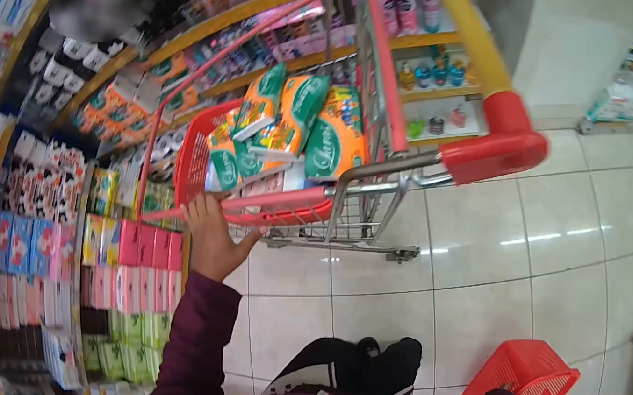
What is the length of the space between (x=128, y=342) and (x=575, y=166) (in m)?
2.220

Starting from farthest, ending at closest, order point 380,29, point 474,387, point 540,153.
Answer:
point 474,387, point 380,29, point 540,153

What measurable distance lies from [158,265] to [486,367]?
55.39 inches

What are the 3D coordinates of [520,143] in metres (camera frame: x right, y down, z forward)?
(0.132, -0.037, 0.150)

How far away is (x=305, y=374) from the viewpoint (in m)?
0.570

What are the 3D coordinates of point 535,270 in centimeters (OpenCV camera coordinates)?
(85.4, 27.7, 85.3)

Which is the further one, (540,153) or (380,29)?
(380,29)

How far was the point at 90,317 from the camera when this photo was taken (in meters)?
1.131

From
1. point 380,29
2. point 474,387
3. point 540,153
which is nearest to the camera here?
point 540,153

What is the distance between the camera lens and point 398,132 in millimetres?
249

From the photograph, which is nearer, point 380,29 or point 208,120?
point 380,29

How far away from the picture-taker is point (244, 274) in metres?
1.302

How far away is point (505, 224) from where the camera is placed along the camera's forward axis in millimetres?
957

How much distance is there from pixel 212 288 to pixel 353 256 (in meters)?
0.881

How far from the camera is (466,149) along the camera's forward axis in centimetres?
16.4

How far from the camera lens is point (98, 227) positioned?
36.02 inches

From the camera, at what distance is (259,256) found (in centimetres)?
129.7

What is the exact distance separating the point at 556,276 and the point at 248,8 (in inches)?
53.66

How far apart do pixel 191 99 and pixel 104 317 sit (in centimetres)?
124.8

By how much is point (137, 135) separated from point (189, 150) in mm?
579

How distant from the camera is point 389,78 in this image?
0.267 metres

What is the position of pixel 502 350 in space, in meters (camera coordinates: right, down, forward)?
(0.540, 0.446, 0.623)
